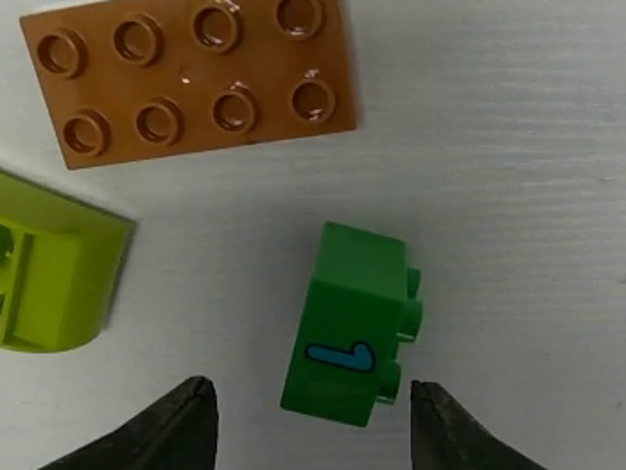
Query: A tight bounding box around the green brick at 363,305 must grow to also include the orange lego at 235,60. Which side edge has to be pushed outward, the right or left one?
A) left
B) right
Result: A
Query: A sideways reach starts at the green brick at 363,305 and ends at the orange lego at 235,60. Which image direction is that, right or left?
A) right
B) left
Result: B
